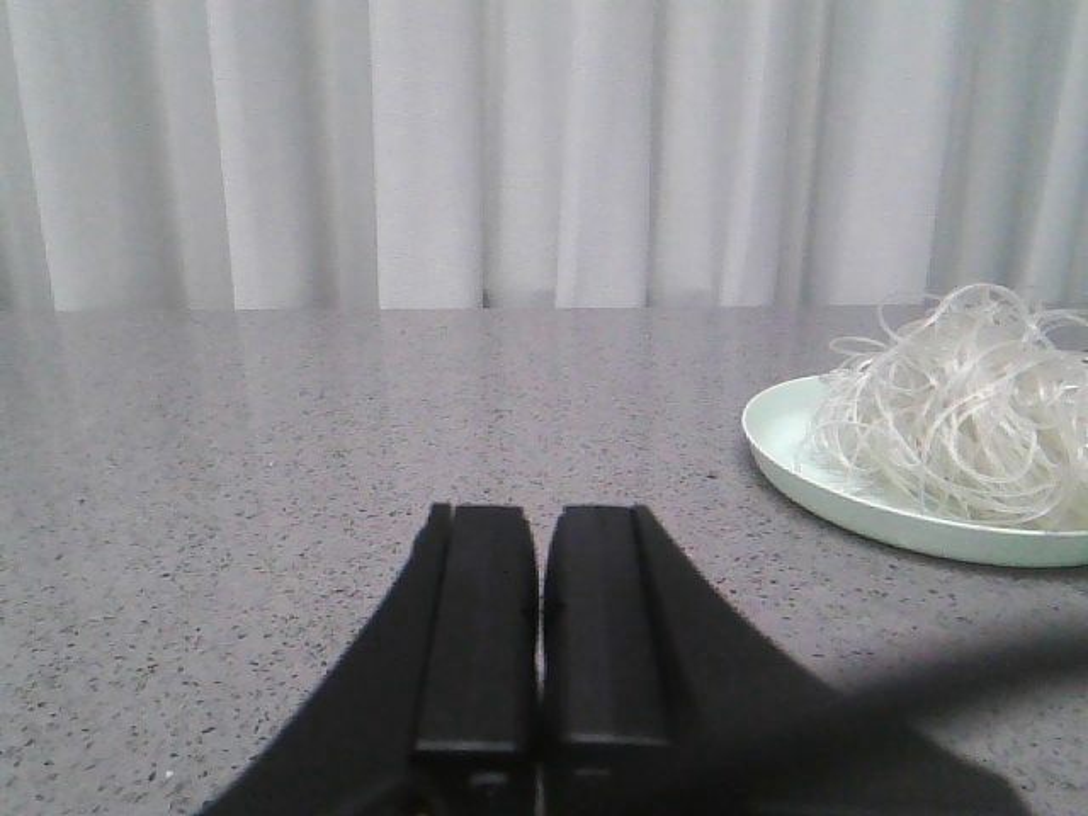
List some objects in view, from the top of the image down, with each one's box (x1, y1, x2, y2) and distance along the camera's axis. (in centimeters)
white curtain: [0, 0, 1088, 309], 70.6 cm
translucent white noodle pile: [804, 284, 1088, 530], 32.3 cm
light green plate: [741, 376, 1088, 568], 42.8 cm

